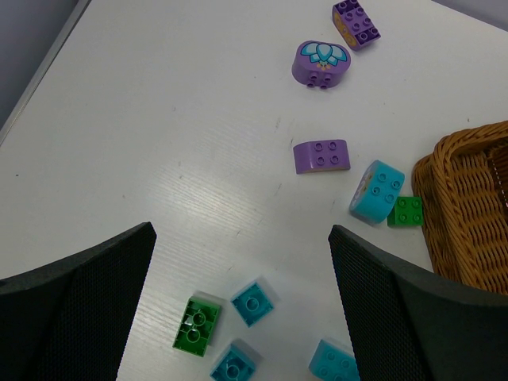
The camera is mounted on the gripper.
Which side of the rounded teal lego located at (377, 190), left or right, should a spoon go if it must sit between the rounded teal lego located at (377, 190) and the green lego located at (194, 325) in the picture?
=> left
If a curtain were drawn across the photo starting from the left edge, would the rounded teal lego located at (377, 190) be hidden before the centre is?
=> no
If you read the image row by row starting at the bottom edge, which of the green lego located at (194, 325) or the rounded teal lego located at (377, 190) comes up first?
=> the green lego
